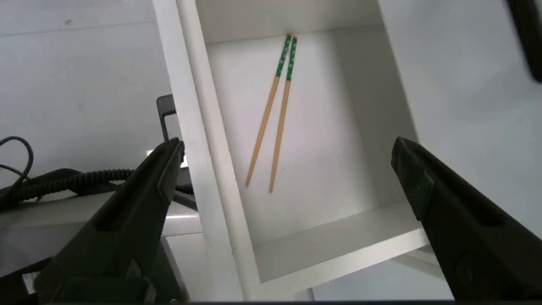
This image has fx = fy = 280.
Between the open white drawer at (199,169) and the surface at (538,37), the lens is nearest to the surface at (538,37).
The camera is separated from the surface at (271,155) by 0.398 m.
Comparing the surface at (451,140) with the surface at (262,185), the nearer to the camera is the surface at (451,140).
Looking through the camera, the surface at (154,58) is about 0.722 m away.
In this photo, of the surface at (340,179) and the surface at (152,164), the more distant one is the surface at (340,179).
Straight-line distance, the open white drawer at (199,169) to the surface at (340,179): 0.263 m.
